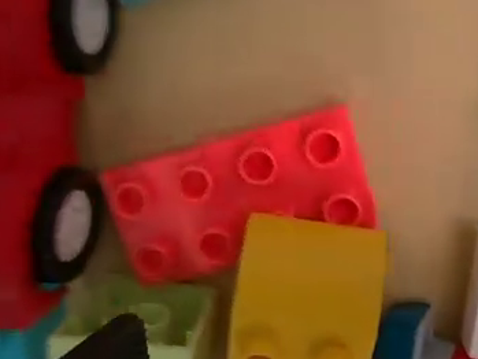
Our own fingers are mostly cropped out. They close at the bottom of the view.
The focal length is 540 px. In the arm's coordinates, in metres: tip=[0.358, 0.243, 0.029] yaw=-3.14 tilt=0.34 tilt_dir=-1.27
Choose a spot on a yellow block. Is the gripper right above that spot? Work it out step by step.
Yellow block: pixel (307, 308)
Spot straight below the gripper: (327, 296)
Offset right in the image ≈ -0.005 m
Offset up in the image ≈ -0.003 m
Image right, in the arm's axes = (cos(yaw), sin(yaw)) = (cos(-3.14), sin(-3.14)) = (-1.000, -0.002)
Image up, in the arm's axes = (-sin(yaw), cos(yaw)) = (0.002, -1.000)
Move = offset right * image right + offset up * image up = -0.005 * (-1.000, -0.002) + (-0.003) * (0.002, -1.000) = (0.005, 0.003) m
Goal = tip + move = (0.358, 0.243) + (0.005, 0.003) = (0.363, 0.246) m
Length of the move = sqrt(0.005^2 + 0.003^2) = 0.006 m
Lined up (within 0.02 m)? 0.006 < 0.02, so yes
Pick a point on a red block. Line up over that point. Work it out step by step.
Red block: pixel (243, 185)
Spot straight below the gripper: (327, 296)
Offset right in the image ≈ -0.022 m
Offset up in the image ≈ 0.020 m
Image right, in the arm's axes = (cos(yaw), sin(yaw)) = (cos(-3.14), sin(-3.14)) = (-1.000, -0.002)
Image up, in the arm's axes = (-sin(yaw), cos(yaw)) = (0.002, -1.000)
Move = offset right * image right + offset up * image up = -0.022 * (-1.000, -0.002) + 0.020 * (0.002, -1.000) = (0.022, -0.020) m
Goal = tip + move = (0.358, 0.243) + (0.022, -0.020) = (0.380, 0.223) m
Length of the move = sqrt(0.022^2 + (-0.020)^2) = 0.030 m
Lined up before moving (within 0.02 m)? 0.030 >= 0.02, so no
